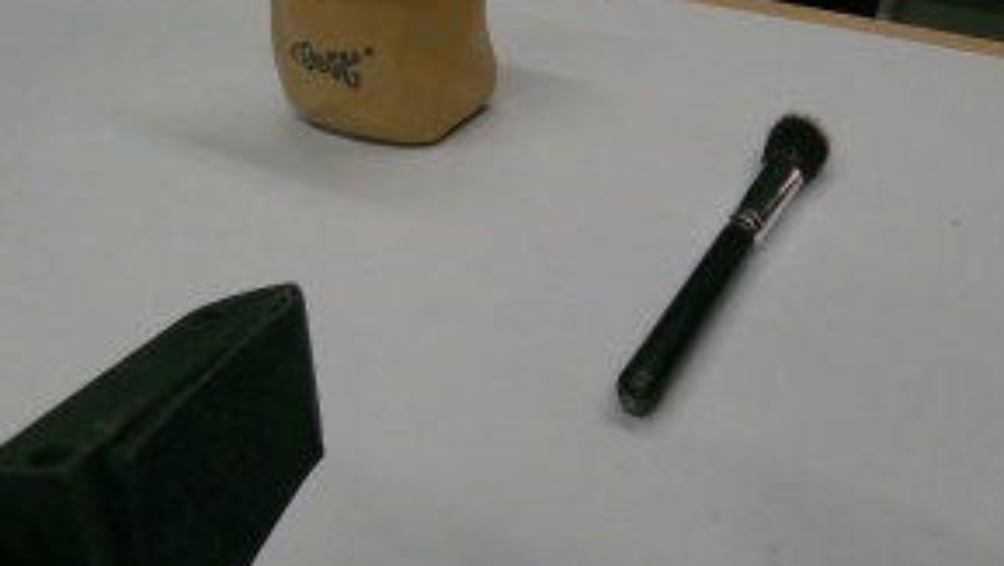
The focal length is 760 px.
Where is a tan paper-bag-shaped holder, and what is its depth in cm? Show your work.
Location: (376, 12)
Edge pixels: (271, 26), (485, 8)
Size in pixels = √((485 − 271)² + (26 − 8)²) = 215 px
Physical size ≈ 7.9 cm
Distance from the camera = focal length × physical size / size in pixels = 760 × 7.9 / 215 = 27.9 cm
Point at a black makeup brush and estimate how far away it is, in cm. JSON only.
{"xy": [717, 262], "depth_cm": 21.4}
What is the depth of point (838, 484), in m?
0.17
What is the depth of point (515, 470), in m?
0.17
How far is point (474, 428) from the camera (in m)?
0.18
